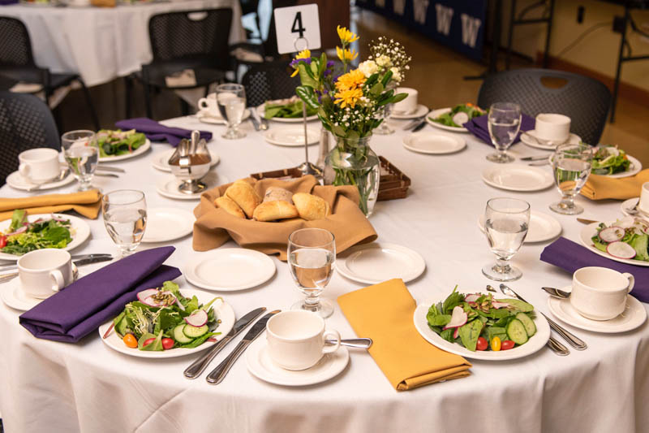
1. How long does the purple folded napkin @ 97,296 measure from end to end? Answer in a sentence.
The estimate for the length of the purple folded napkin @ 97,296 is 25 centimetres.
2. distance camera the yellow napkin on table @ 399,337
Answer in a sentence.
The distance from the camera to the yellow napkin on table @ 399,337 is 148 centimetres.
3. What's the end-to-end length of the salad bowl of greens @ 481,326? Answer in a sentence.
Taking its longest dimension, the salad bowl of greens @ 481,326 measures about 20 centimetres.
